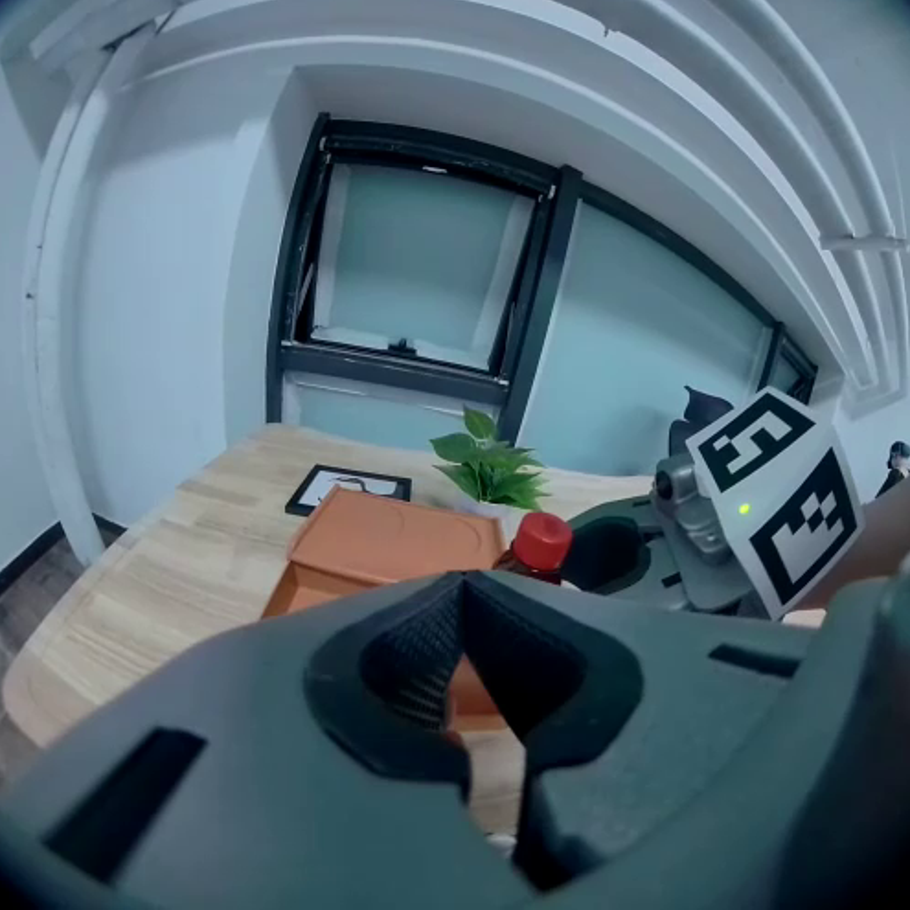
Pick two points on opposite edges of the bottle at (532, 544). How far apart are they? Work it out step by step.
Physical size ~ 3.1 cm
Edges: (513, 539), (567, 553)
Size in the image = sqrt((567 - 513)**2 + (553 - 539)**2) = 56 px
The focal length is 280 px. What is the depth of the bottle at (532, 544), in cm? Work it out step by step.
Depth = focal length * physical size / size in the image = 280 * 3.1 / 56 = 15.5 cm
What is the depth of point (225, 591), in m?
0.248
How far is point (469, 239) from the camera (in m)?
0.974
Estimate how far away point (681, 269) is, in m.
1.001
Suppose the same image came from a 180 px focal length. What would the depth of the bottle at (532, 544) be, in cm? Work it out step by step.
Depth = focal length * physical size / size in the image = 180 * 3.1 / 56 = 10.0 cm
